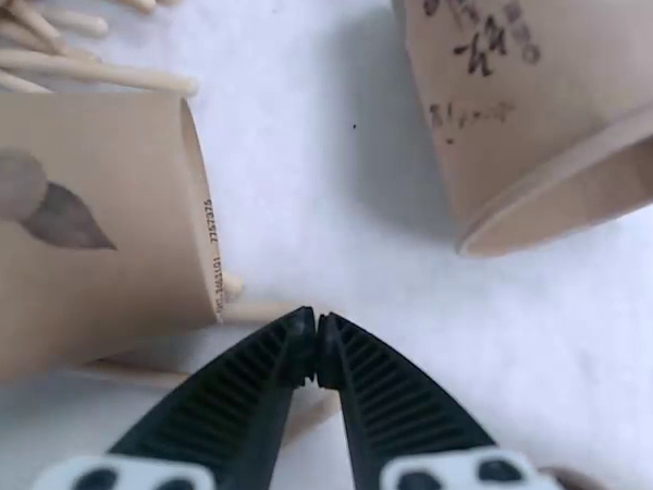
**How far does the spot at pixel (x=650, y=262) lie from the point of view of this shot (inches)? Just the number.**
5.5

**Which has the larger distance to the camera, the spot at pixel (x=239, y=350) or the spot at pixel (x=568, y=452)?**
spot at pixel (x=568, y=452)

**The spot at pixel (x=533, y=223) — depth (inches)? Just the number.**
5.6

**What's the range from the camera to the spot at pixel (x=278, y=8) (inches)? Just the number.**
6.1

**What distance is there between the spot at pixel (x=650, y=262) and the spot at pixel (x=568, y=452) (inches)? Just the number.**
2.3

